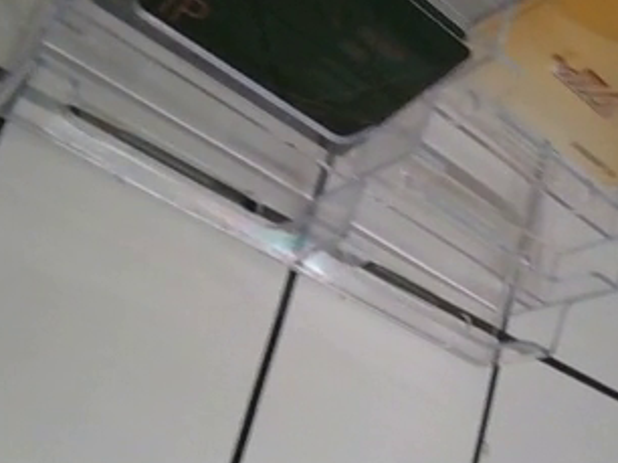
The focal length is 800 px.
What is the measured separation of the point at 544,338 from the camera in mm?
325

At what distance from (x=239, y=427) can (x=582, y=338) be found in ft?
0.56

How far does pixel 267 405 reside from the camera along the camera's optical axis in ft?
0.81

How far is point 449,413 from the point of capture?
29.1 centimetres

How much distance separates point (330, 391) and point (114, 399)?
7.4cm

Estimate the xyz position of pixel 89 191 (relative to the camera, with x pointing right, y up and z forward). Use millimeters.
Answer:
(-61, 11, 224)

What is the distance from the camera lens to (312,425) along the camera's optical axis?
257mm

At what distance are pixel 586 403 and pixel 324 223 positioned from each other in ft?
0.50

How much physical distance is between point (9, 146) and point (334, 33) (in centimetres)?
9.1

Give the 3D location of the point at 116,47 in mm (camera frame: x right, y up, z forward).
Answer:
(-56, 53, 234)

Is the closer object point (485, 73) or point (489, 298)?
point (485, 73)

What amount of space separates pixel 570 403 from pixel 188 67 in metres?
0.21

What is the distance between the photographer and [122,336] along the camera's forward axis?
0.23 m

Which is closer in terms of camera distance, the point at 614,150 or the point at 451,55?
the point at 451,55

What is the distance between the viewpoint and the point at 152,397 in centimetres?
22.8

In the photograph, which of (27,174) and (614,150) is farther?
(614,150)

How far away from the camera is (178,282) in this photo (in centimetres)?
23.6

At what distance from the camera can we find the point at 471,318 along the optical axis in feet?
0.99

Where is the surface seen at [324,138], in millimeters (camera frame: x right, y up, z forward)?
(5, 27, 239)

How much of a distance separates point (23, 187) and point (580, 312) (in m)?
0.23

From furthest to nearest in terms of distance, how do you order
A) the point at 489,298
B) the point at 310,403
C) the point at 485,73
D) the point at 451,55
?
the point at 489,298 > the point at 310,403 > the point at 485,73 > the point at 451,55

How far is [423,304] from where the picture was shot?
11.40 inches

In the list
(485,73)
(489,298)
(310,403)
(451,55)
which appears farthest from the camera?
(489,298)
